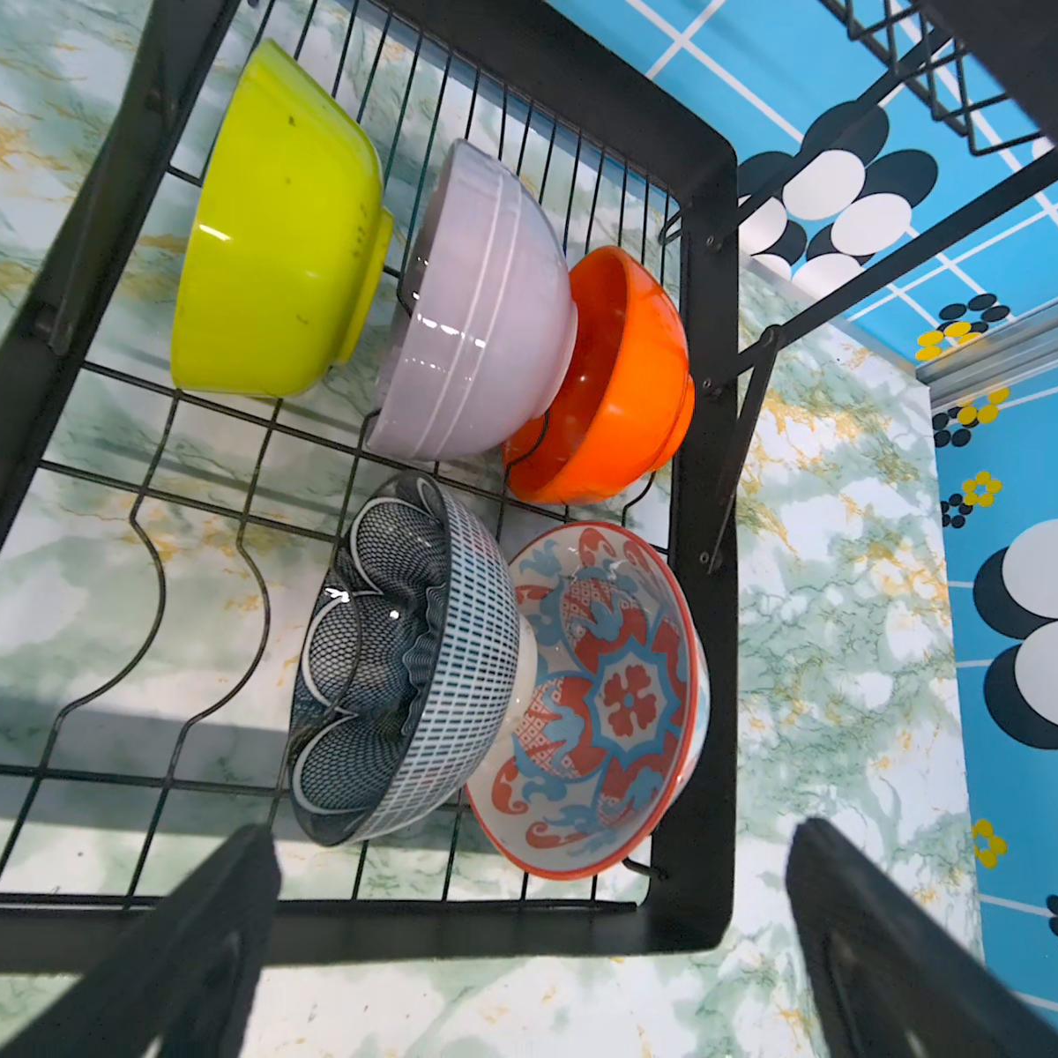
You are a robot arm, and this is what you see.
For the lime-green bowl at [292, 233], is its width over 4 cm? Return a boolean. true
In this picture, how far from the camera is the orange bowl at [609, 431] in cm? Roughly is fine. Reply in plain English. The z-distance from the camera to the orange bowl at [609, 431] is 23 cm.
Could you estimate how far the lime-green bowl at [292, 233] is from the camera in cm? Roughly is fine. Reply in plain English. Relative to the camera, the lime-green bowl at [292, 233] sits at a depth of 18 cm.
